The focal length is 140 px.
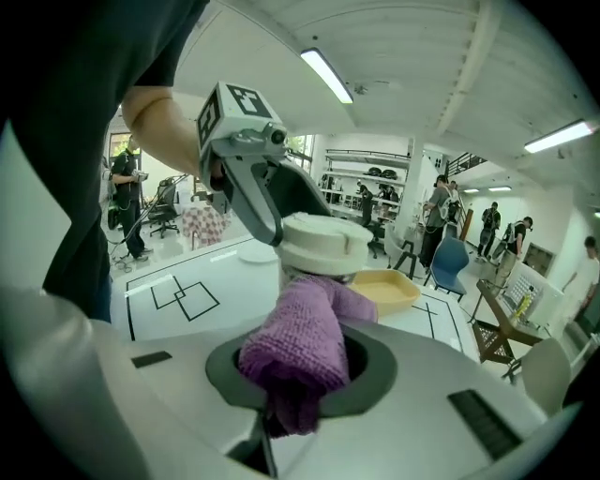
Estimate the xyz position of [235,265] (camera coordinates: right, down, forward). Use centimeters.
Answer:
(-19.2, 6.7, 38.5)

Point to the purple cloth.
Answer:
(302, 342)

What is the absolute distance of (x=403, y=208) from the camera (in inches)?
104.34

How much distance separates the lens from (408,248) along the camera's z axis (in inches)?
58.92

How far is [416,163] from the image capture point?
230.4 centimetres

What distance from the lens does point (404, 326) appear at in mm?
232

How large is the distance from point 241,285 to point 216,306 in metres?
0.079

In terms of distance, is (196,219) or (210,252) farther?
(196,219)

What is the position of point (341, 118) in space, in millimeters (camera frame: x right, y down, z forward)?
(950, -3005, 2719)

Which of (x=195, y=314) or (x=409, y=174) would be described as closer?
(x=195, y=314)

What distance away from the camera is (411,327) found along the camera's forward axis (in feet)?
0.745

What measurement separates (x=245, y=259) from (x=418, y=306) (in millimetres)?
504

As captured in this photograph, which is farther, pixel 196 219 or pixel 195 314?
pixel 196 219

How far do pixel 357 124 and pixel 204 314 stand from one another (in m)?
4.302

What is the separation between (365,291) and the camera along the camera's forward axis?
0.336m

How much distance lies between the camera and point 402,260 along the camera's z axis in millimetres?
1126

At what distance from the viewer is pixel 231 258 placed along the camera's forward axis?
0.417 metres

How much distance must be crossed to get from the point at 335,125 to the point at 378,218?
2.708m
